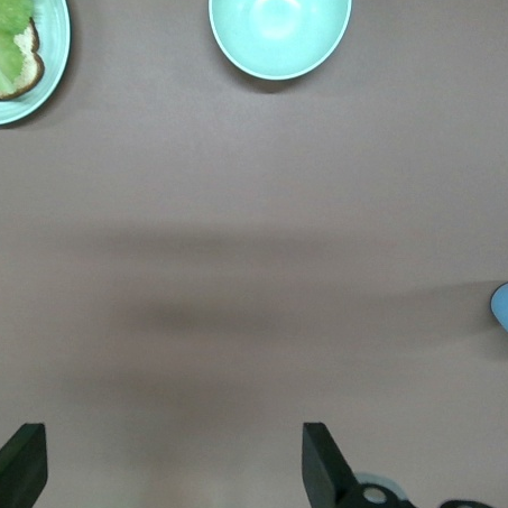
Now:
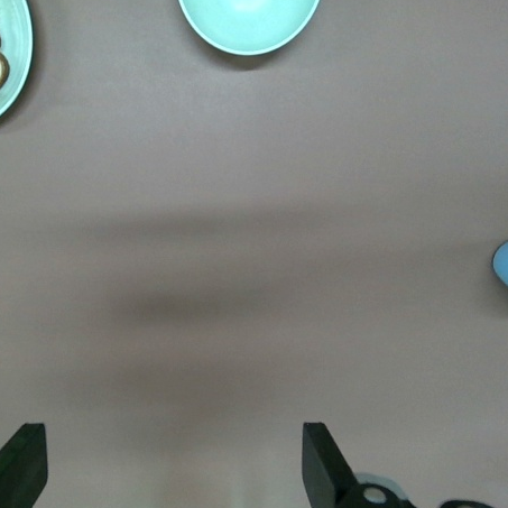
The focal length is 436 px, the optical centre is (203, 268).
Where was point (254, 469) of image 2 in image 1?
[237, 482]
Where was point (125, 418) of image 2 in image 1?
[115, 418]
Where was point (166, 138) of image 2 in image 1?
[185, 150]
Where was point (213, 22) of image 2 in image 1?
[241, 46]
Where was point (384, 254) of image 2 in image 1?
[384, 282]
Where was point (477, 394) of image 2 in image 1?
[465, 431]
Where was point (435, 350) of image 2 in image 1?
[427, 383]
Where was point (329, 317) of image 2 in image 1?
[325, 339]
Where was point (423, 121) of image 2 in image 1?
[433, 158]
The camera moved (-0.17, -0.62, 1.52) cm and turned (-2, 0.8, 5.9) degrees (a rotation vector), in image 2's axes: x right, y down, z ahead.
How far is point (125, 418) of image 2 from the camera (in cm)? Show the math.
Match in image 1: (115, 418)
Lens distortion: small
With the camera's turn undone = (115, 418) rotated by (2, -0.8, -5.9) degrees = (125, 410)
Shift in y = 410 - 418 = -8 px, too small to triangulate
Depth by eye: about 59.0 cm
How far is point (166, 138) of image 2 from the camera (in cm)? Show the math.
Match in image 1: (185, 150)
Lens distortion: small
With the camera's turn undone = (185, 150) rotated by (2, -0.8, -5.9) degrees = (166, 136)
Shift in y = 136 - 138 = -2 px, too small to triangulate
Depth by eye: about 48.1 cm
